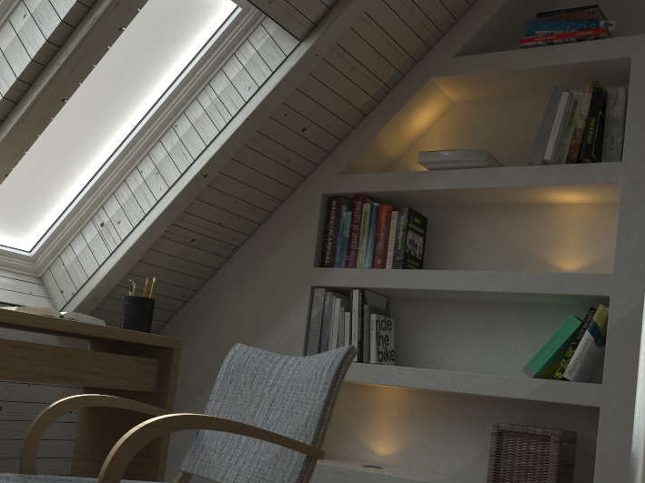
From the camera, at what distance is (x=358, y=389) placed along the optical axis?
286cm

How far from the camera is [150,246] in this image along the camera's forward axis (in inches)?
106

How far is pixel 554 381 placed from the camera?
2284 millimetres

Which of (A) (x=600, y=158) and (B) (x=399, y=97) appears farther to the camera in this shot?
(B) (x=399, y=97)

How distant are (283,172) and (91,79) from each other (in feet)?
2.27

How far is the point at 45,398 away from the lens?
271 centimetres

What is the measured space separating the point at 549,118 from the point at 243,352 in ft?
4.07

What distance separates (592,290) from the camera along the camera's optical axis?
90.1 inches

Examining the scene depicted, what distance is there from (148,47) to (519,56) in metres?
1.14

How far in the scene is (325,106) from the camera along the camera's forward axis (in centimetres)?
270

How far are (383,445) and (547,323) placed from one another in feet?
2.35

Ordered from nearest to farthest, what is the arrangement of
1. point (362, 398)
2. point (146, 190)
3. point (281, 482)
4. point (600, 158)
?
point (281, 482), point (600, 158), point (146, 190), point (362, 398)

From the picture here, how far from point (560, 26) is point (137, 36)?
50.2 inches

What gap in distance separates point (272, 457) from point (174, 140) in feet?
4.36

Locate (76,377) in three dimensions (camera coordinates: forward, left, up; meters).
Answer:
(2.20, 0.67, -0.37)

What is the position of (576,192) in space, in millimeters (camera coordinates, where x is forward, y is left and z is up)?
(2466, -784, 152)

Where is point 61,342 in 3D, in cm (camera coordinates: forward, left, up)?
(278, 89, -35)

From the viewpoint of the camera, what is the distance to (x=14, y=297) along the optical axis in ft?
8.70

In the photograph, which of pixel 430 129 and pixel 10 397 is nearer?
pixel 10 397

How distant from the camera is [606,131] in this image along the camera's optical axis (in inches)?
94.5

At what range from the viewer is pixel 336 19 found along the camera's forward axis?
94.1 inches

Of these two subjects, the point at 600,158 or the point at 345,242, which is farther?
the point at 345,242

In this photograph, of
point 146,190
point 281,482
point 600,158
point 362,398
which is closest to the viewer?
point 281,482
